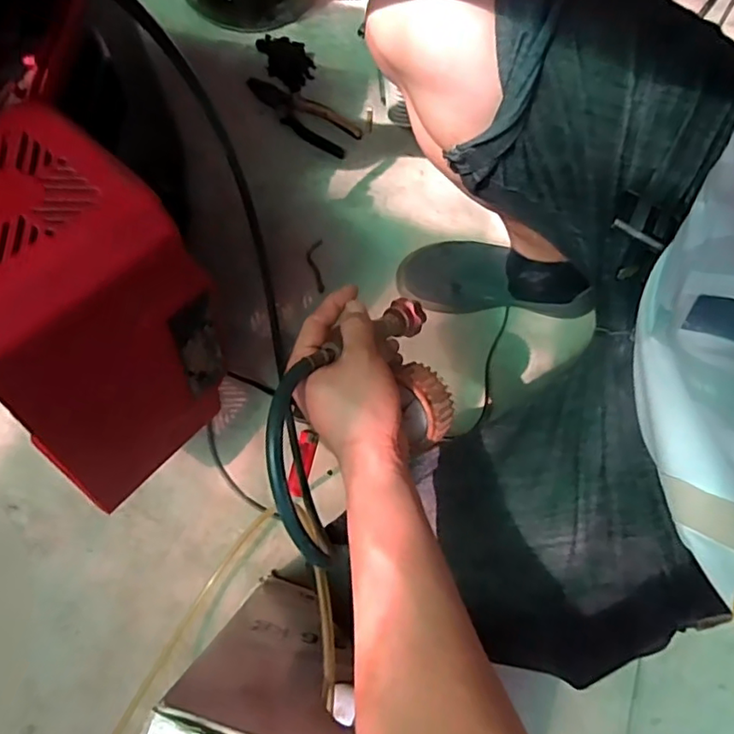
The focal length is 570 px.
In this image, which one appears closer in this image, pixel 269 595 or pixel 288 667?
pixel 288 667

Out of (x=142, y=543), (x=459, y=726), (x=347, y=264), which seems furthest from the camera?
(x=347, y=264)

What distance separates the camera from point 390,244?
2.778ft

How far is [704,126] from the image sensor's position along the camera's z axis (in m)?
0.409

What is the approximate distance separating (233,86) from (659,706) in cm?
102.0

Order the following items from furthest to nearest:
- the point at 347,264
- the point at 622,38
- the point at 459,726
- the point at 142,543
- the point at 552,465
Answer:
the point at 347,264 > the point at 142,543 > the point at 552,465 > the point at 622,38 > the point at 459,726

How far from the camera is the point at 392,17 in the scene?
1.274ft

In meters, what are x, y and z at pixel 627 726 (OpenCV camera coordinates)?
(0.312, 0.431, 0.689)

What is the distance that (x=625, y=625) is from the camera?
456 mm

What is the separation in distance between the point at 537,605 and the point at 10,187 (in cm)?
48.1

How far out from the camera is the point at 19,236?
14.13 inches

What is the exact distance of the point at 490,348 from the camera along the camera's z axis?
2.676 feet

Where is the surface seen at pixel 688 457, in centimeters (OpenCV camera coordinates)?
(17.3, 4.9, 31.0)

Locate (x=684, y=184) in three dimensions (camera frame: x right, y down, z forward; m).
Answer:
(0.231, -0.133, 0.419)

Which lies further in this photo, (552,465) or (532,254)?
(532,254)

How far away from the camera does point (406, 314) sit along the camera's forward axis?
1.536 feet

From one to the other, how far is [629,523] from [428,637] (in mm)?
216

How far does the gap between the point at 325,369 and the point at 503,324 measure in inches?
19.24

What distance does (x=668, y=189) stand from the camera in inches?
16.48

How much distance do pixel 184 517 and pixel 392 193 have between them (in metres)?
0.547

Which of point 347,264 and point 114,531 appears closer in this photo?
point 114,531

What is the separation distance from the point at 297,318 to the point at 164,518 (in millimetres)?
318

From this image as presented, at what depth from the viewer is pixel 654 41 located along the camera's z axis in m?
0.397
